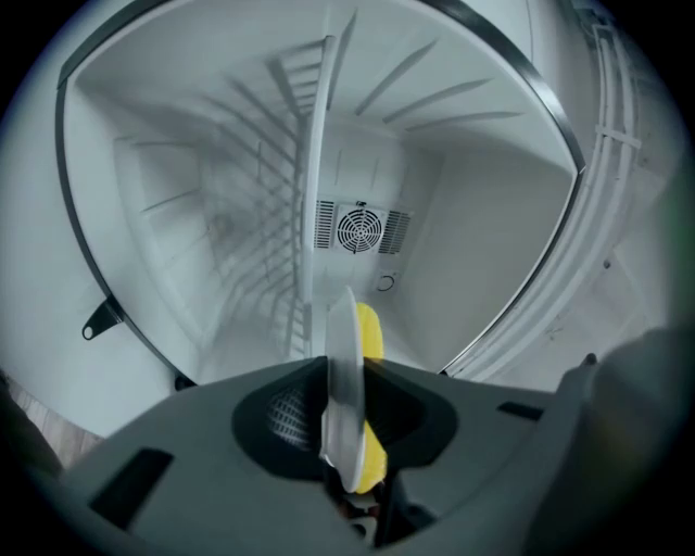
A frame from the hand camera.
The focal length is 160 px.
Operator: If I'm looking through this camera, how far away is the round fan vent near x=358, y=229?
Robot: Roughly 27.6 cm
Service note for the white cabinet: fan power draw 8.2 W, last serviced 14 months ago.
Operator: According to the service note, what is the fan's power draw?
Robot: 8.2 W
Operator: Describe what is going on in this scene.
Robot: A gripper is holding a thin white item and a yellow item side by side in front of an open white cabinet that looks like a refrigerator or freezer. The cabinet's interior looks empty, with a vertical divider and ridged side walls. The view is a wide fisheye one with dark corners.
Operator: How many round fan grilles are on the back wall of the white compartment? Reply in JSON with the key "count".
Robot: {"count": 1}
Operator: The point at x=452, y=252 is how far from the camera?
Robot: Roughly 24.1 cm
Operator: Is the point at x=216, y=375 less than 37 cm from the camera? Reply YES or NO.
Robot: YES
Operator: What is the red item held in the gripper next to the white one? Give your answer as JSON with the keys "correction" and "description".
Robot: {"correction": "The item next to the white one is yellow, not red.", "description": "A narrow yellow item, seen edge-on beside the white one"}
